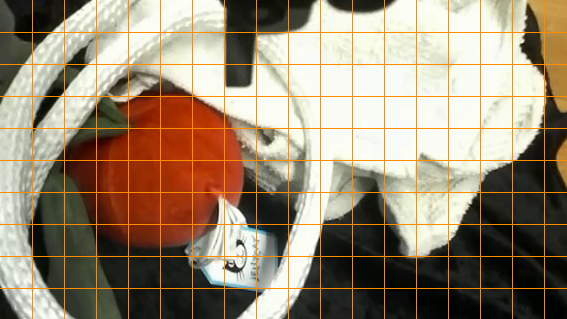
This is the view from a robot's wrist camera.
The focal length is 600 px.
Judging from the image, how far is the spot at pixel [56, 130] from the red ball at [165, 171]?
4.7 cm
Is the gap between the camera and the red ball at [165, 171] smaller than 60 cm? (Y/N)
Y
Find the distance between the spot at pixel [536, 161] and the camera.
42.9 cm
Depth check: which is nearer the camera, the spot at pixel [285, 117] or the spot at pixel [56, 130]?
the spot at pixel [56, 130]
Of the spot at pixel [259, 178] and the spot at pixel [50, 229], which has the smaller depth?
the spot at pixel [50, 229]
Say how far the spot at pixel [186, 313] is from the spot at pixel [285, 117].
10.8 cm
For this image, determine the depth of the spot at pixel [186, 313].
30.0 cm
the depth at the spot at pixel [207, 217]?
26.2 cm
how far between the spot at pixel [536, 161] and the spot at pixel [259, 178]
21.2 cm
